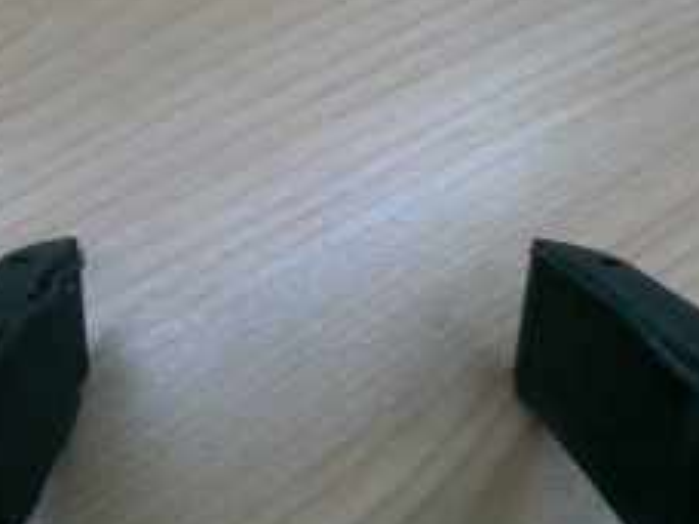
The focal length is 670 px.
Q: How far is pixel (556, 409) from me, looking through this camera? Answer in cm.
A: I'd say 8.9 cm.
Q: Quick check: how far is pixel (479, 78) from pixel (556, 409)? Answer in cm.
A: ~7.7 cm
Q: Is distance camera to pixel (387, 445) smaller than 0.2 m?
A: yes
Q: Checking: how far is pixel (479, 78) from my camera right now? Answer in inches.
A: That's 5.6 in.
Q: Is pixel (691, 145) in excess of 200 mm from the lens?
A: no
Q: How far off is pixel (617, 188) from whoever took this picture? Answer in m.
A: 0.133 m or so.
